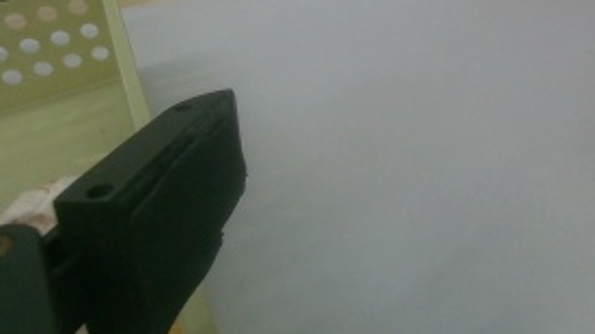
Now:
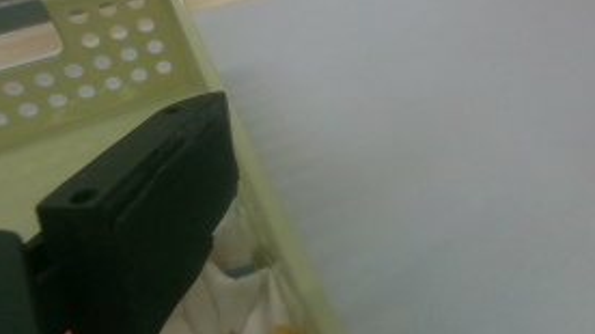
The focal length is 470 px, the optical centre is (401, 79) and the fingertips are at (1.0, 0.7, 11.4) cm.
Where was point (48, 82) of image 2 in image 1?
out of view
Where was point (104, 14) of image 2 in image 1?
out of view
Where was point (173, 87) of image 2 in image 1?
[109, 74]
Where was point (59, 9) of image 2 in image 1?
out of view
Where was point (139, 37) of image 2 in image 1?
[70, 20]
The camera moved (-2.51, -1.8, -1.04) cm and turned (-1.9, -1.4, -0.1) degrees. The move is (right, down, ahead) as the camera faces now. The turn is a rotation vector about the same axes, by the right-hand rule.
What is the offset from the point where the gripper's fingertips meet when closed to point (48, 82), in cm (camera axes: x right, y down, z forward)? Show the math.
Same point in image 1: out of view, so can't triangulate
Depth by eye ≈ 26.5 cm
Right of the camera ≈ -20.2 cm
Down from the camera ≈ 0.2 cm
From the fingertips = (right, down, depth) − fingertips = (-20.2, 0.2, 26.5) − (1.0, 0.7, 11.4) = (-21.2, -0.5, 15.1) cm
Is that point where the fingertips would close? no
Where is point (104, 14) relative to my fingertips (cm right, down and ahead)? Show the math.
Same point in image 1: out of view, so can't triangulate
Depth by eye ≈ 26.5 cm
Right of the camera ≈ -16.9 cm
Down from the camera ≈ -3.8 cm
From the fingertips = (right, down, depth) − fingertips = (-16.9, -3.8, 26.5) − (1.0, 0.7, 11.4) = (-17.9, -4.5, 15.1) cm
Is that point where the fingertips would close? no
